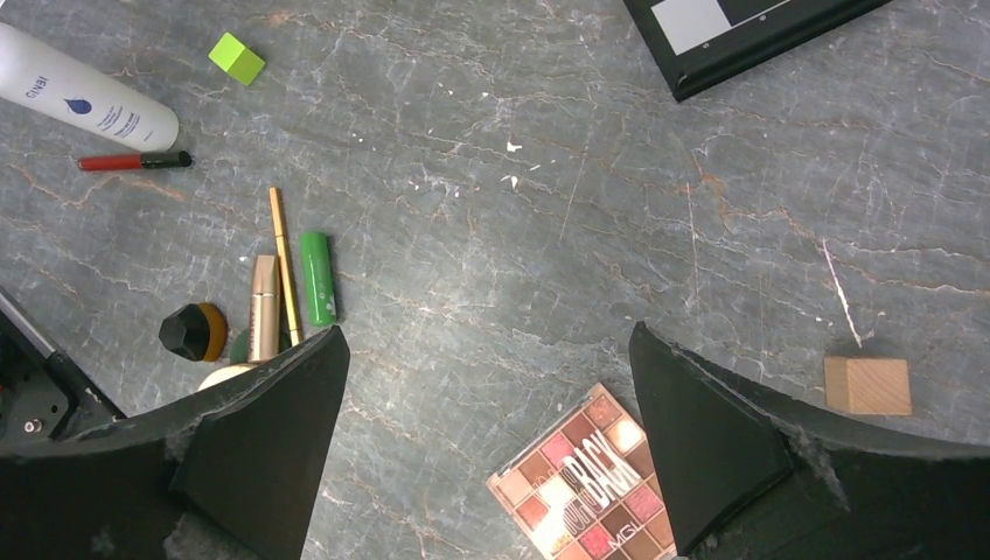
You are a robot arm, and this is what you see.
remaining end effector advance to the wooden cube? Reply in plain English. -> The forward distance from the fingertips along the tool axis to the wooden cube is 4.7 centimeters.
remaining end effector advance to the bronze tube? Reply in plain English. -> The forward distance from the fingertips along the tool axis to the bronze tube is 13.6 centimeters.
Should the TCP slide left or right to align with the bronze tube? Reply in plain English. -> To reach the bronze tube, the hand has to go left.
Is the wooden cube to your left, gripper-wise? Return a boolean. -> False
